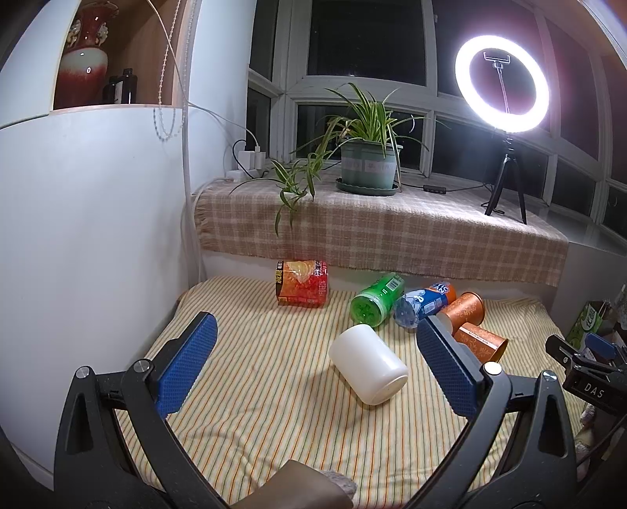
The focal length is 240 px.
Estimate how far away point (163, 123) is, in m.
0.36
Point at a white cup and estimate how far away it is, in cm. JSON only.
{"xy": [367, 364], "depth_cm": 26.4}
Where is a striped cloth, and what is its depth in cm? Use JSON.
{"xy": [255, 392], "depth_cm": 28.0}
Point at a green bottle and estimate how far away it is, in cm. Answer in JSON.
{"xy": [376, 300], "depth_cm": 38.8}
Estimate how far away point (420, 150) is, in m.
1.07
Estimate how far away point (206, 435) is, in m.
0.21
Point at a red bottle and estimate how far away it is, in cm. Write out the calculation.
Location: (302, 283)
Edge pixels: (275, 284), (327, 284)
Apparent span = 327 − 275 = 52 px
Real span ≈ 9.6 cm
Distance = focal length × real span ÷ apparent span = 240 × 9.6 ÷ 52 = 44.3 cm
